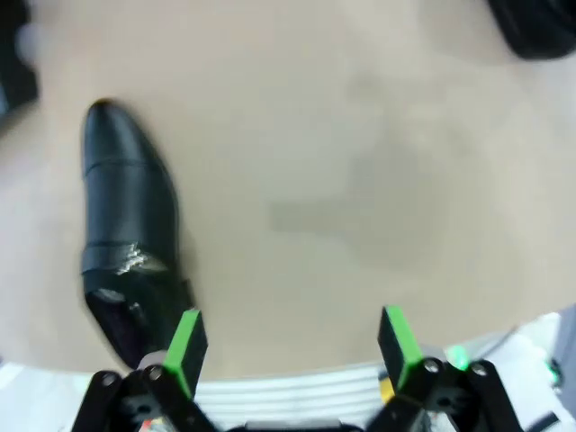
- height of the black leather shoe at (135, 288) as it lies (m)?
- 0.095 meters
